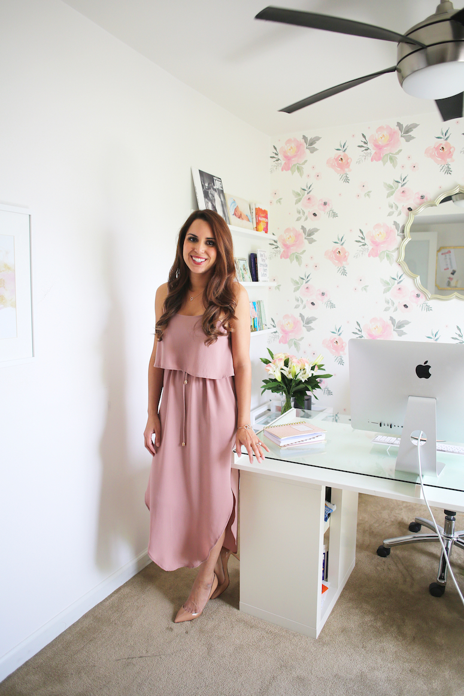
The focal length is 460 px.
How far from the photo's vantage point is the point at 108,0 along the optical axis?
176 centimetres

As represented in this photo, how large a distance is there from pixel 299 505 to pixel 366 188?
2.38 metres

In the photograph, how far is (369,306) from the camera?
3.33m

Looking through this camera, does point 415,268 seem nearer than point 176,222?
No

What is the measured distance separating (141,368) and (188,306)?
58 centimetres

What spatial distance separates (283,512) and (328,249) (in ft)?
7.12

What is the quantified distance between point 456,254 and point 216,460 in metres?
2.22

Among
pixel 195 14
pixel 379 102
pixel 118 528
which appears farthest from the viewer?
pixel 379 102

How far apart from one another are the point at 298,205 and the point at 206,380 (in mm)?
2127

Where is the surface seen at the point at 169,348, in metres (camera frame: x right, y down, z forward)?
(-0.26, 0.00, 1.90)

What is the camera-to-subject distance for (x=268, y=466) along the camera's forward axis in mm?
1772

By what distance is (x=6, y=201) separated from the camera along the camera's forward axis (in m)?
1.63

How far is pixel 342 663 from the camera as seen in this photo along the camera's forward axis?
5.67 feet

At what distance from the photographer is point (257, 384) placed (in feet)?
11.5

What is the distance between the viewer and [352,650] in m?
1.80

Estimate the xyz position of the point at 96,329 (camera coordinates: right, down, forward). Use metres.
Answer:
(-0.61, -0.08, 2.05)

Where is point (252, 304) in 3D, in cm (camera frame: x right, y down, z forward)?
(15, -32, 331)

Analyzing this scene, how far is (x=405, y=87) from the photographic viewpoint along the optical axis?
182cm

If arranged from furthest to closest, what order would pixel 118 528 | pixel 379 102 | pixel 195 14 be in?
pixel 379 102 → pixel 118 528 → pixel 195 14

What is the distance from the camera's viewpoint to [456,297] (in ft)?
10.00

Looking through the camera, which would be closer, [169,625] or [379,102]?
[169,625]

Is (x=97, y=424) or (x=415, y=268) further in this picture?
(x=415, y=268)

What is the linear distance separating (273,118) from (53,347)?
88.4 inches
